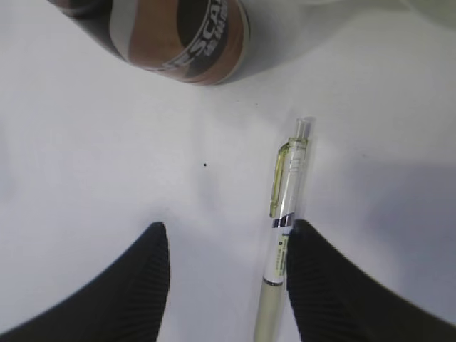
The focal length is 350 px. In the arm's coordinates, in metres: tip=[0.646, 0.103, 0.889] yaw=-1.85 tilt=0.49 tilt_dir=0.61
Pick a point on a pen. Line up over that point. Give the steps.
Pen: pixel (290, 164)
Spot straight below the gripper: (280, 183)
Error right in the image ~ 0.005 m
Error up in the image ~ 0.011 m
Image right, in the arm's axes = (cos(yaw), sin(yaw)) = (cos(-1.85), sin(-1.85)) = (-0.276, -0.961)
Image up, in the arm's axes = (-sin(yaw), cos(yaw)) = (0.961, -0.276)
Move = error right * image right + error up * image up = 0.005 * (-0.276, -0.961) + 0.011 * (0.961, -0.276) = (0.009, -0.008) m
Goal = tip + move = (0.646, 0.103) + (0.009, -0.008) = (0.655, 0.095) m
Length of the move = sqrt(0.009**2 + (-0.008)**2) = 0.012 m
Already lined up (within 0.02 m)? 0.012 < 0.02, so yes
